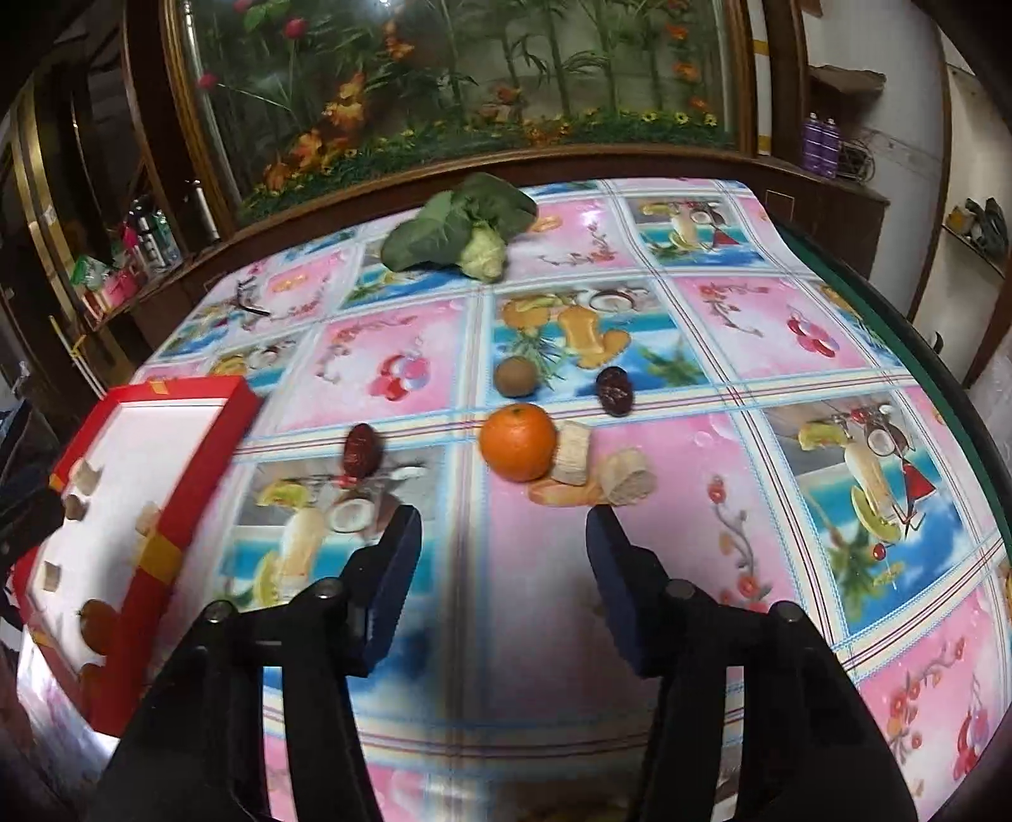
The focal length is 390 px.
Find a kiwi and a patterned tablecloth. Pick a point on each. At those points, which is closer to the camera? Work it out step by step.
Kiwi: at (515, 375), depth ≈ 18.7 cm
Patterned tablecloth: at (727, 569), depth ≈ 11.8 cm
Depths: 11.8 < 18.7
Closer to the camera: patterned tablecloth
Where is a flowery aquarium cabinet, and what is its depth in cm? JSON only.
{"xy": [443, 94], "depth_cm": 81.1}
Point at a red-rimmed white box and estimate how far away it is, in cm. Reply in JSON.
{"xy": [189, 394], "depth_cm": 23.3}
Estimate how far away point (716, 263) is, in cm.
27.8
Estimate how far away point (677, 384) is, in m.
0.19
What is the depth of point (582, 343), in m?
0.22
